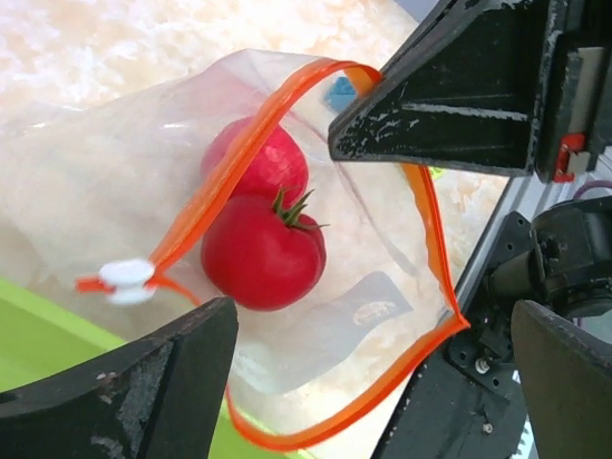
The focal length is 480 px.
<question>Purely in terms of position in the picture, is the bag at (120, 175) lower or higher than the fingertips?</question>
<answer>higher</answer>
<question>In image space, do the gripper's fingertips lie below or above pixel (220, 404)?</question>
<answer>above</answer>
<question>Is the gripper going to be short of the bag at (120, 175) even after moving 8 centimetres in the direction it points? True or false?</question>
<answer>true</answer>
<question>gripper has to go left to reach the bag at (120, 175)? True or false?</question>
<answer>true</answer>
